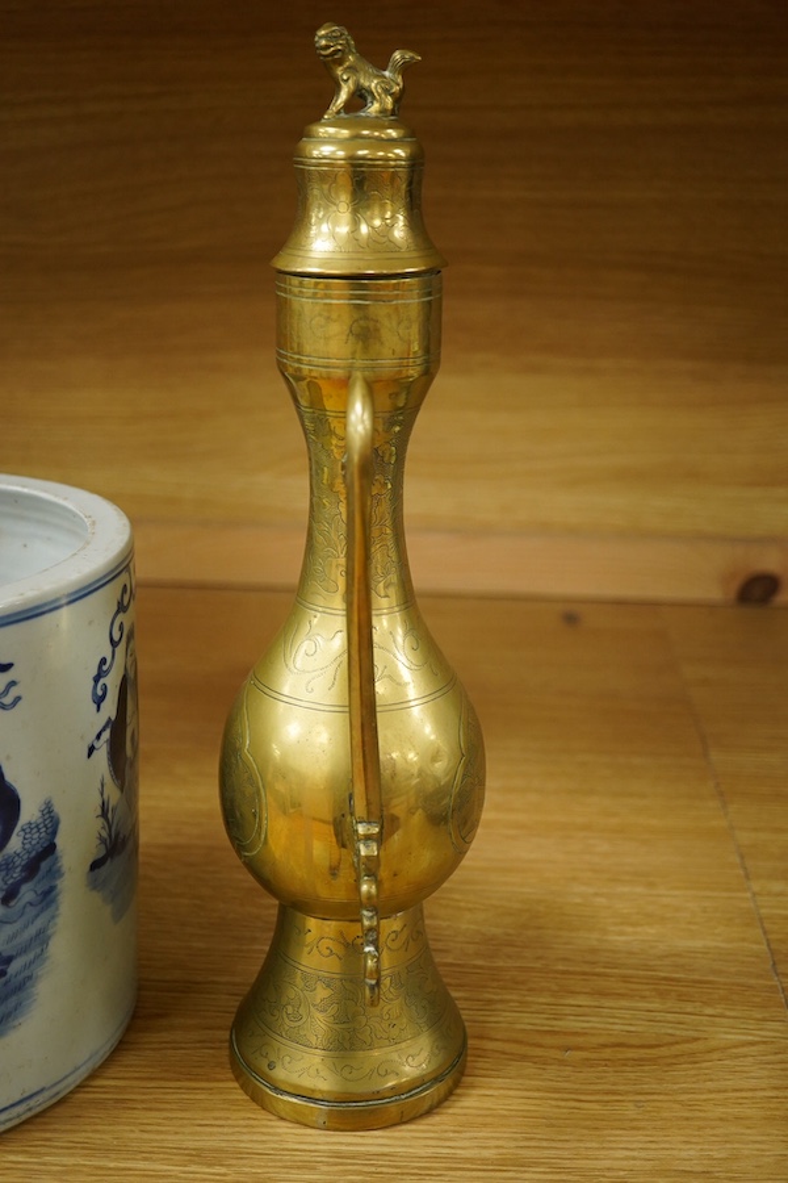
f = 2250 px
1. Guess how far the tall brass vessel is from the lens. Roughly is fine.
0.72 m
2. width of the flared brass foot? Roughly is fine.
0.08 m
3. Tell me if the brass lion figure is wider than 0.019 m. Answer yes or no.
yes
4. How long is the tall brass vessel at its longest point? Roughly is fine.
0.37 m
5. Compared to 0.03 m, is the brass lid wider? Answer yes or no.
yes
